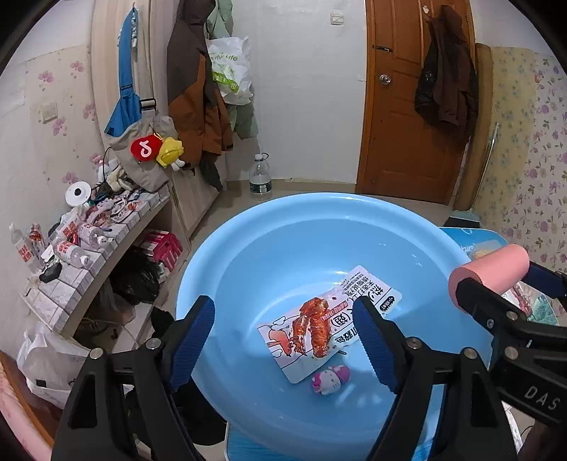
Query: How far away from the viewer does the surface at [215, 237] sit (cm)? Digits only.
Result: 18.2
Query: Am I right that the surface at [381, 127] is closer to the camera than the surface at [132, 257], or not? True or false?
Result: false
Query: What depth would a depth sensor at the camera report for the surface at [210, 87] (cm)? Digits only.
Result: 68.4
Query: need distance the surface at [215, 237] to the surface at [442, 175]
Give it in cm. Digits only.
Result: 175.0
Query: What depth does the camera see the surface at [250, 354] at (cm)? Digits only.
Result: 16.7
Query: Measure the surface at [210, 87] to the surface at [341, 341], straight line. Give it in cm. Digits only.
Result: 89.5
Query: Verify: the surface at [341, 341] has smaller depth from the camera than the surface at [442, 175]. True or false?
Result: true
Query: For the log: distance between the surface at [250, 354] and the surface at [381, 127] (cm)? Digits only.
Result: 146.0
